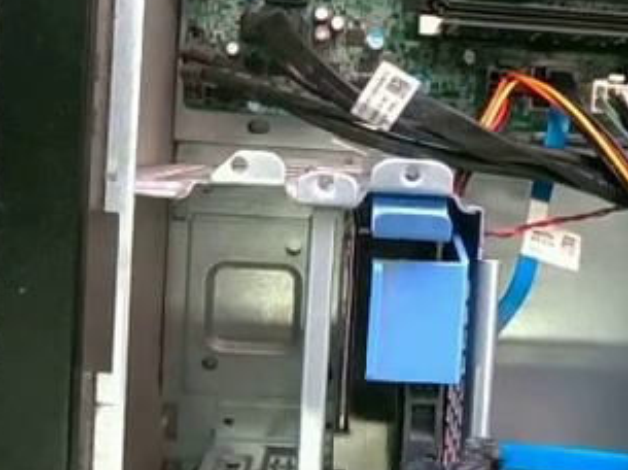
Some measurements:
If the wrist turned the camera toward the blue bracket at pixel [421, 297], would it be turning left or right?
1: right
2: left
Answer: 1
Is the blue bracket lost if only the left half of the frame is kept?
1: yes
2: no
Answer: 1
